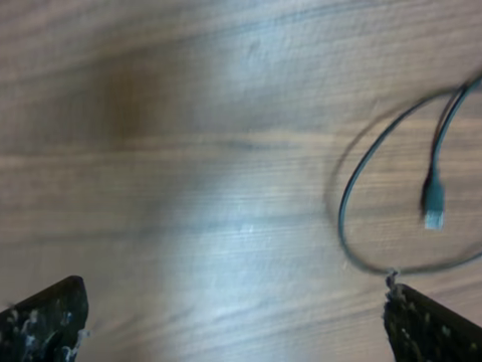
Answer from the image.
| gripper tip distance to the small plug (metres) | 0.241 |
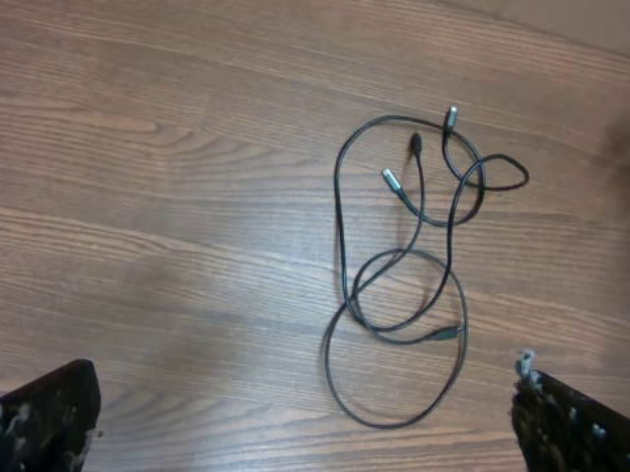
| gripper tip distance to the silver-tipped plug at pixel (391, 178) (metres) | 0.447 |
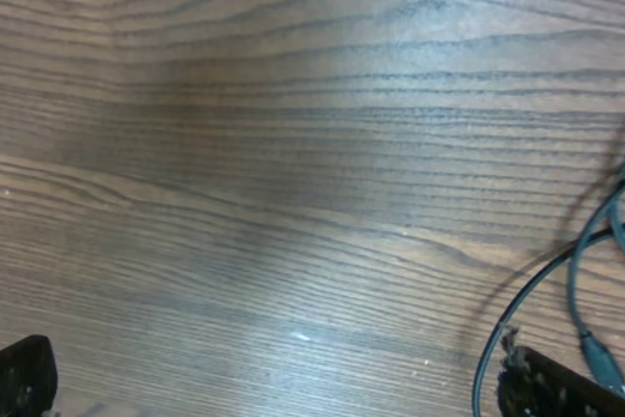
| gripper tip distance to the small plug (metres) | 0.271 |
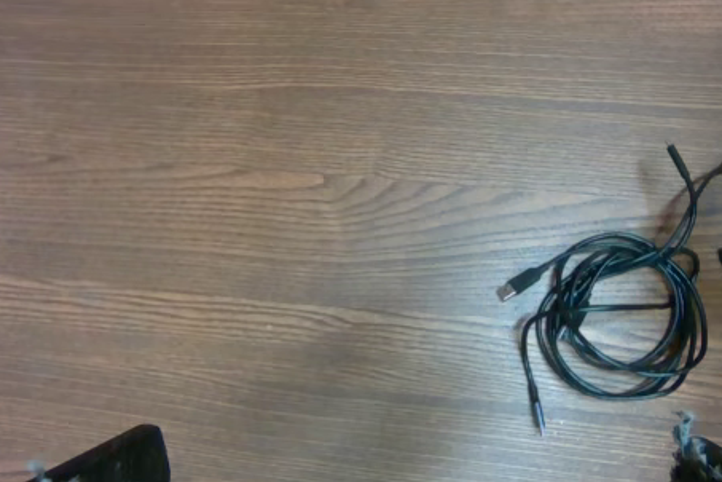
| gripper tip distance to the small plug at pixel (526, 280) (metres) | 0.386 |
